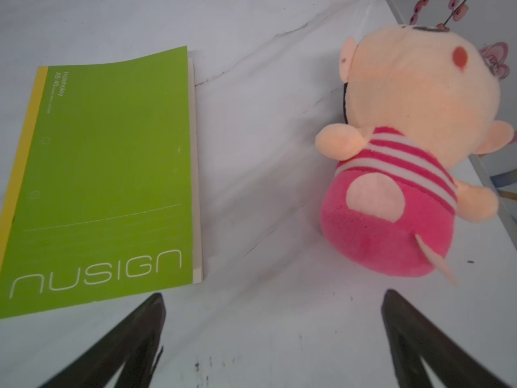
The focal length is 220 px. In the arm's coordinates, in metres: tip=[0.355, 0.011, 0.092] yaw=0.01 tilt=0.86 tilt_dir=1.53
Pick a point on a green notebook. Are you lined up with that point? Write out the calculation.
Green notebook: pixel (102, 188)
Spot straight below the gripper: (266, 301)
Error right in the image ≈ -0.139 m
Error up in the image ≈ 0.078 m
Image right, in the arm's axes = (cos(yaw), sin(yaw)) = (cos(0.01), sin(0.01)) = (1.000, 0.010)
Image up, in the arm's axes = (-sin(yaw), cos(yaw)) = (-0.010, 1.000)
Move = error right * image right + error up * image up = -0.139 * (1.000, 0.010) + 0.078 * (-0.010, 1.000) = (-0.140, 0.077) m
New position = tip + move = (0.355, 0.011) + (-0.140, 0.077) = (0.215, 0.088) m
Length of the move = sqrt((-0.140)^2 + 0.077^2) = 0.160 m
Lined up (within 0.02 m)? 0.160 >= 0.02, so no
